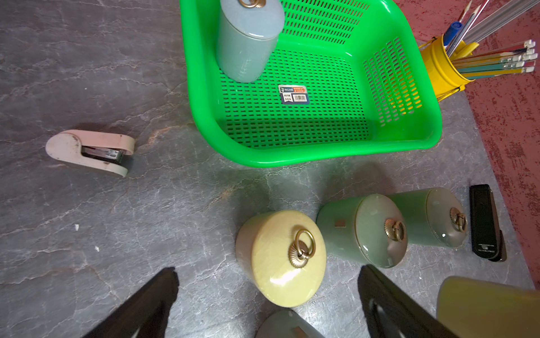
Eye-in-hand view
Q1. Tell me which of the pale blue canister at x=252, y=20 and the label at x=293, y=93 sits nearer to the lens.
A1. The pale blue canister is closer.

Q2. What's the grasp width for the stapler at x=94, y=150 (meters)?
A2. About 0.037 m across.

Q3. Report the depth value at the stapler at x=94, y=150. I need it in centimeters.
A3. I'd estimate 19.8 cm.

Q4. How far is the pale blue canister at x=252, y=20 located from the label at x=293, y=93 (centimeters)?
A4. I get 13.4 cm.

